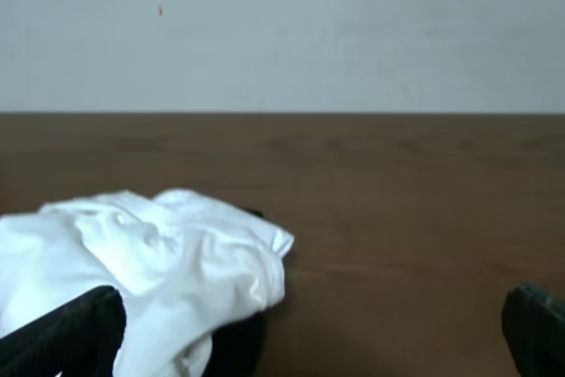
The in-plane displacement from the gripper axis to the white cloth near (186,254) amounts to 4.0 inches left and 5.2 inches down.
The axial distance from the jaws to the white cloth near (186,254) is 7.2 inches.
